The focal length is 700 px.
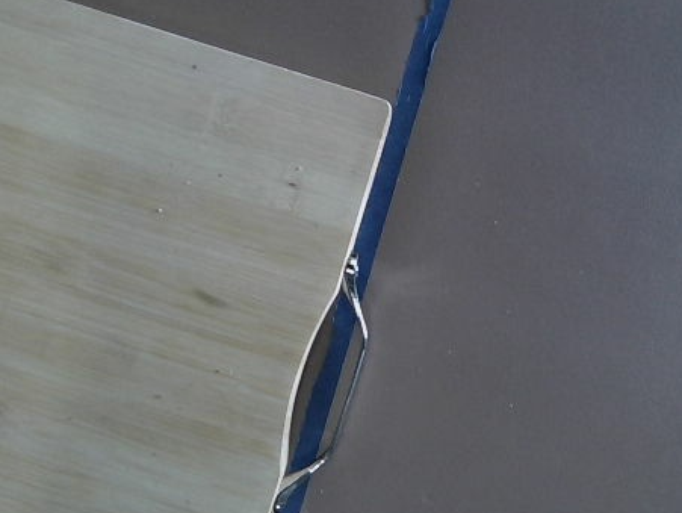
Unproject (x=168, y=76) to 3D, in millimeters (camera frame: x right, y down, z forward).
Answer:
(-71, -75, 295)

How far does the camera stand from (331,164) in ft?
0.953

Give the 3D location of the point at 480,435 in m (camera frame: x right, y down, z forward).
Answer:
(0.061, 0.079, 0.305)

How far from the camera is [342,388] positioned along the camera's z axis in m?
0.308

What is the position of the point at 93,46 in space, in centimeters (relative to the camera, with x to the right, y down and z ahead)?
(-10.2, -8.7, 29.7)

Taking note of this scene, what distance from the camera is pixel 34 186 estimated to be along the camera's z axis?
0.996 feet

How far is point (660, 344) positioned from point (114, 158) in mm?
245

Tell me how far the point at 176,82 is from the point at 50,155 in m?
0.061

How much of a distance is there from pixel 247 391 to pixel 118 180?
10.4 centimetres

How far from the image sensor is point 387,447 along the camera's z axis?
12.16 inches

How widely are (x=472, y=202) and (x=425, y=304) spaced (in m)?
0.049

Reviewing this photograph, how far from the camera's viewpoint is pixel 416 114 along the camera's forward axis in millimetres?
295

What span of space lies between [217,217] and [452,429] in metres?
0.137

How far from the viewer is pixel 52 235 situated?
0.999 ft

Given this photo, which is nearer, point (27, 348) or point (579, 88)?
point (579, 88)

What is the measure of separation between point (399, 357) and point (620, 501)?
0.383 feet

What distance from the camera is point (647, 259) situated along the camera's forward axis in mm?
291

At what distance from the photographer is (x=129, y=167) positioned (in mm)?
299

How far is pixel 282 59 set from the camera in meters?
0.298
